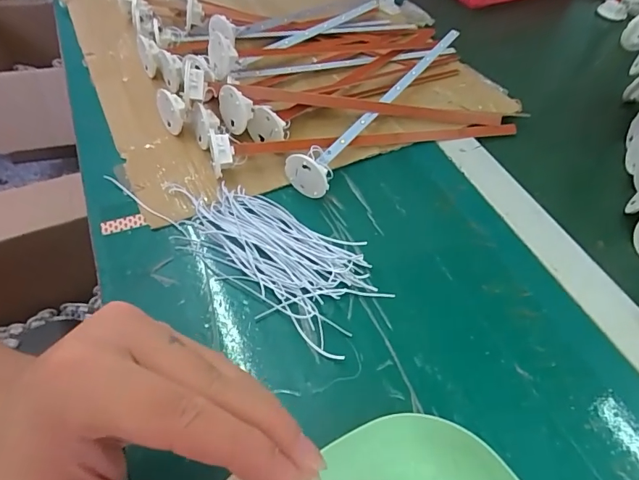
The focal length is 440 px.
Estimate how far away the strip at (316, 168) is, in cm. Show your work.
Edge pixels: (294, 188), (453, 29)
True span ≈ 21.0 cm
Span in pixels = √((453 − 294)² + (188 − 29)²) = 225 px
Distance = focal length × true span ÷ span in pixels = 440 × 21.0 ÷ 225 = 41.1 cm
